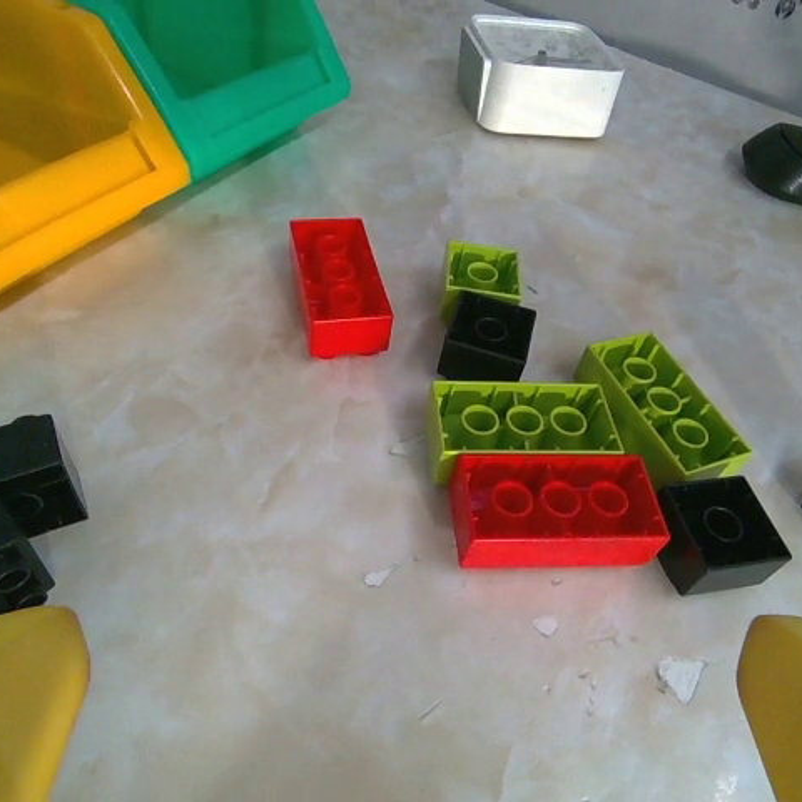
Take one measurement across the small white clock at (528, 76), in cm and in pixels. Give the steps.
True size ~ 9.9 cm
Edge pixels: (459, 72), (620, 82)
Apparent size = sqrt((620 - 459)**2 + (82 - 72)**2) = 161 px
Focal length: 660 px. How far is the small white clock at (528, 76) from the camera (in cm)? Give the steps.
Depth = focal length * true size / apparent size = 660 * 9.9 / 161 = 40.6 cm
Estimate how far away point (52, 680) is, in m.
0.087
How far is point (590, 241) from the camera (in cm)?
34.2
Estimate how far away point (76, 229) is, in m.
0.250
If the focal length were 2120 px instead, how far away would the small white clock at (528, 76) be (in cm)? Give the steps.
Depth = focal length * true size / apparent size = 2120 * 9.9 / 161 = 130.4 cm
